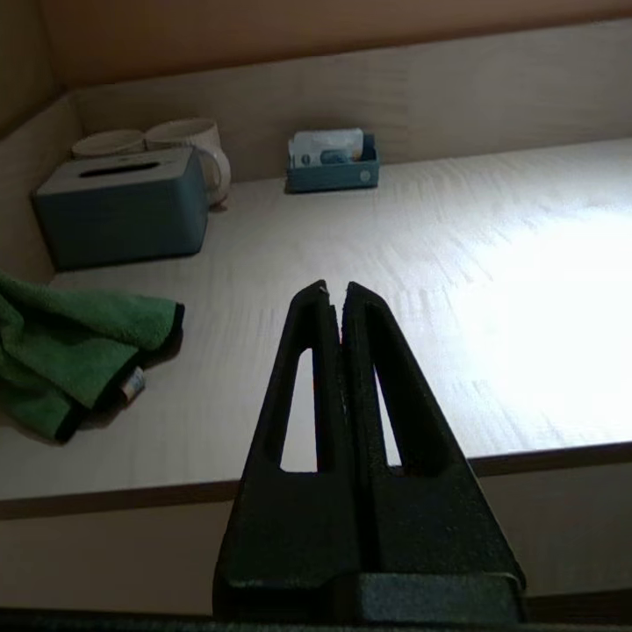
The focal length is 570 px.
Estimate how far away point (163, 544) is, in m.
0.39
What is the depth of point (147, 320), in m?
0.45
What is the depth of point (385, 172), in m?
0.76
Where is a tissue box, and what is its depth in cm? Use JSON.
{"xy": [121, 204], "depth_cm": 57.6}
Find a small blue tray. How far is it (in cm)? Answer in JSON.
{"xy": [351, 174], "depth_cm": 71.1}
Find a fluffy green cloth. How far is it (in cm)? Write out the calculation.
Position in the image: (67, 341)
Edge pixels: (50, 437), (75, 291)
Size in the image = √((75 − 50)² + (437 − 291)²) = 148 px
Actual size ≈ 10.6 cm
Distance from the camera = focal length × actual size ÷ size in the image = 570 × 10.6 ÷ 148 = 40.8 cm
